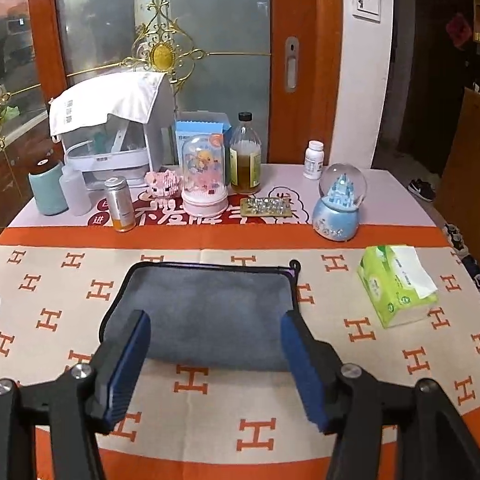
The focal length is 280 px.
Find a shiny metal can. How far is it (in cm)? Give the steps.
Pixel: (118, 203)
Opposite edges: (113, 176), (126, 231)
Apparent span = √((126 - 113)² + (231 - 176)²) = 57 px
Real span ≈ 12.0 cm
Depth = focal length × real span / apparent span = 280 × 12.0 / 57 = 58.9 cm
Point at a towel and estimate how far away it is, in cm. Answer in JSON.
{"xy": [214, 317], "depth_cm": 41.7}
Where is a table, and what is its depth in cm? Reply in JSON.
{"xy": [260, 432], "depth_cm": 29.1}
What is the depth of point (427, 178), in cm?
230.5
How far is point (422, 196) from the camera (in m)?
2.045
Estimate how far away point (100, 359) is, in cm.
8.9
